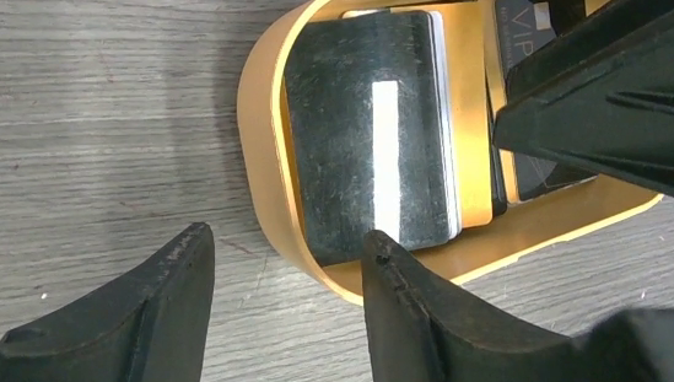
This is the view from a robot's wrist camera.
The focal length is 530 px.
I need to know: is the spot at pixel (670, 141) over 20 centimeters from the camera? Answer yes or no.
no
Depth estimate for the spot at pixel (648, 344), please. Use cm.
approx. 3.6 centimeters
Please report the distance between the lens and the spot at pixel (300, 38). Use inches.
approx. 6.8 inches
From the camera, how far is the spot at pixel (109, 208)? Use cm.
approx. 16.5 centimeters
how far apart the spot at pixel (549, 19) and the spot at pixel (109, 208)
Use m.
approx. 0.190 meters
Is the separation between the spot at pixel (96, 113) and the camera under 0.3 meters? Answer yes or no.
yes
